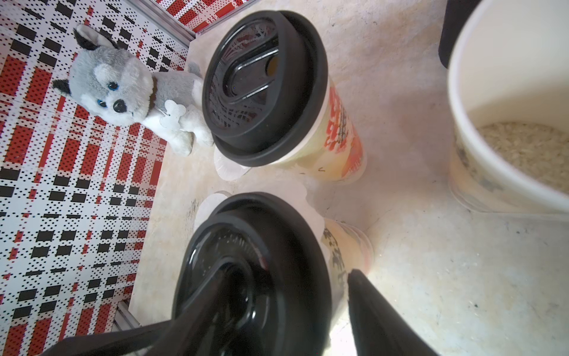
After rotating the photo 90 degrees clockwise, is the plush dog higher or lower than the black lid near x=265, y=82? Higher.
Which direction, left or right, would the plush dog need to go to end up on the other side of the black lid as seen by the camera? Right.
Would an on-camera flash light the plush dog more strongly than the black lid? No.
